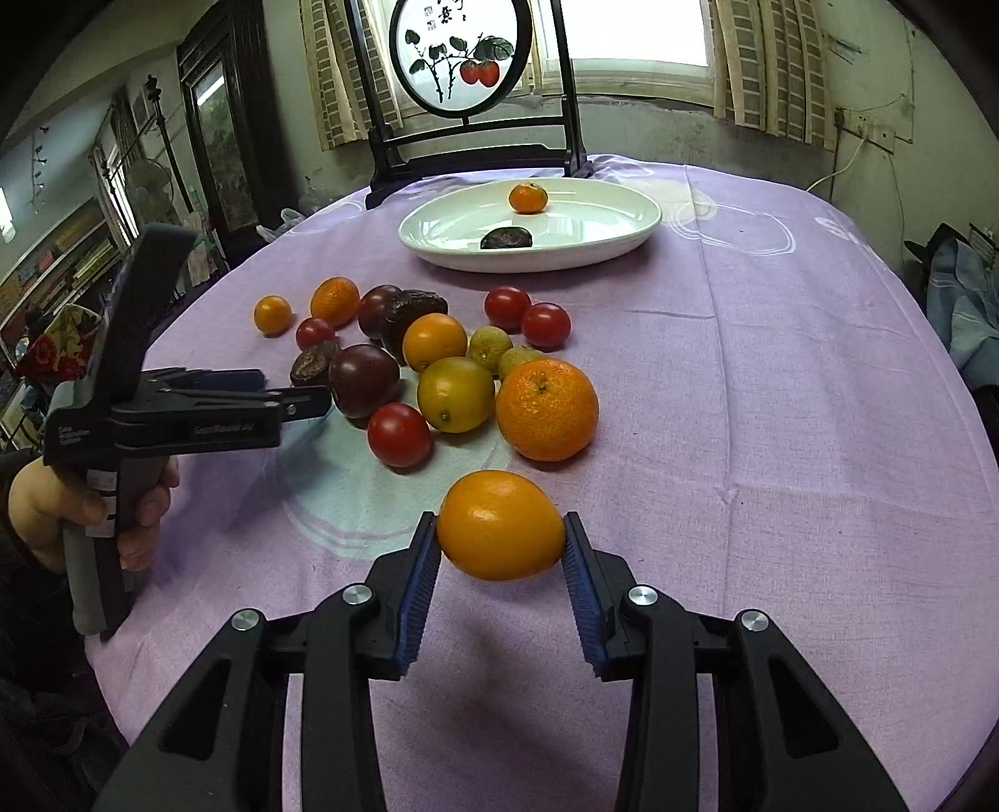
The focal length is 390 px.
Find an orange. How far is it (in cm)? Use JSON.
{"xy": [501, 528], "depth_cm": 10.1}
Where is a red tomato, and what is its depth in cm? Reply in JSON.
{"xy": [400, 441], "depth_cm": 17.1}
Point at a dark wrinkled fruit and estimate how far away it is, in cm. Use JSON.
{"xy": [507, 235], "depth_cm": 28.6}
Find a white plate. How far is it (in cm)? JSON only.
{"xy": [591, 221], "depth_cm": 35.2}
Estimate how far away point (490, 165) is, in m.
0.506
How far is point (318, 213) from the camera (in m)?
0.563
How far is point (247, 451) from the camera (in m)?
0.208
